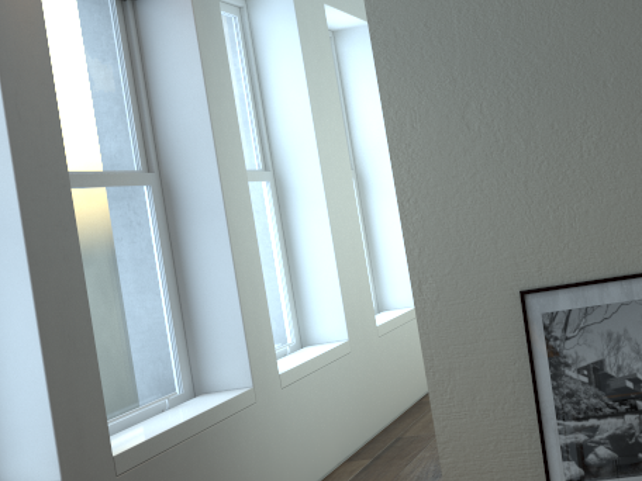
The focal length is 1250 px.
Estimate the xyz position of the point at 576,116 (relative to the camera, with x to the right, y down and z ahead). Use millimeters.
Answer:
(1169, -569, 5629)

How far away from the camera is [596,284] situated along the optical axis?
5632mm

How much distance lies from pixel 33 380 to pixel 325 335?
3.75m

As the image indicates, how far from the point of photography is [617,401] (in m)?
5.54

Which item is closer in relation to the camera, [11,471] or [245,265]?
[11,471]

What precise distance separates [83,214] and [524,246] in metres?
2.02

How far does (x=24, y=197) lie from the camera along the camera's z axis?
464 cm

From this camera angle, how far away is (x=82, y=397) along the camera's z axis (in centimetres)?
483

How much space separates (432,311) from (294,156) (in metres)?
2.58

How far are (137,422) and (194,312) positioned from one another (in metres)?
0.80

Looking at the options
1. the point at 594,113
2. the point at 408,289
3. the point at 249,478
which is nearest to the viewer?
the point at 594,113

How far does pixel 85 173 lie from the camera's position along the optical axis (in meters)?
5.80

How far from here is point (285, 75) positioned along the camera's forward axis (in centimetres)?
820

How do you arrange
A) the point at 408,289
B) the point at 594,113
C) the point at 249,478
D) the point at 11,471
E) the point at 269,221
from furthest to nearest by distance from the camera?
the point at 408,289 > the point at 269,221 > the point at 249,478 > the point at 594,113 > the point at 11,471

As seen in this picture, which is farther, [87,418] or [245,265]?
[245,265]

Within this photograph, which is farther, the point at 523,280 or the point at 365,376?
the point at 365,376

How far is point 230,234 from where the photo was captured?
648cm

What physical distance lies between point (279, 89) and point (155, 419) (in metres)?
3.01

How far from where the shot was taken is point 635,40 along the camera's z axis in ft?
18.1

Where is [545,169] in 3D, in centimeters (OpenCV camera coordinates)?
(103, -33, 569)

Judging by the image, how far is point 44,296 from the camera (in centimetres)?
467

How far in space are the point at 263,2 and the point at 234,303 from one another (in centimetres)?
256

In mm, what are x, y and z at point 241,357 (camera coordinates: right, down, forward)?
(-403, 600, 6491)
